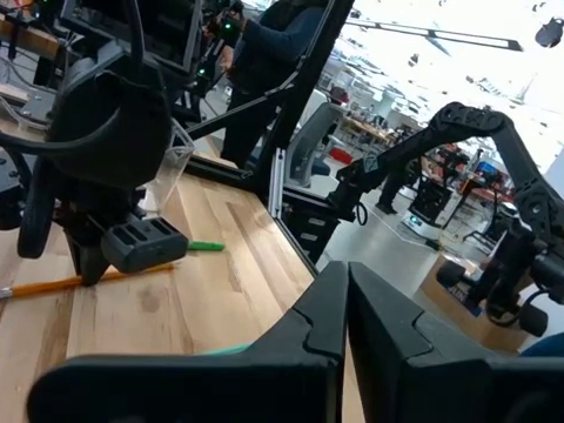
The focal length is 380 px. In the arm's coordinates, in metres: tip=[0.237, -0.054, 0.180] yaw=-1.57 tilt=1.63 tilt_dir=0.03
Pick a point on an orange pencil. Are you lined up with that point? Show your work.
Orange pencil: pixel (18, 291)
Spot straight below the gripper: below the image
Error right in the image: about -0.188 m
Error up in the image: about 0.177 m
Image right, in the arm's axes = (cos(yaw), sin(yaw)) = (cos(-1.57), sin(-1.57)) = (0.001, -1.000)
Image up, in the arm's axes = (-sin(yaw), cos(yaw)) = (1.000, 0.001)
Move = error right * image right + error up * image up = -0.188 * (0.001, -1.000) + 0.177 * (1.000, 0.001) = (0.177, 0.188) m
Target = tip + move = (0.237, -0.054) + (0.177, 0.188) = (0.414, 0.134) m
Distance to move = sqrt(0.177^2 + 0.188^2) = 0.258 m
Lined up (within 0.02 m)? 0.258 >= 0.02, so no
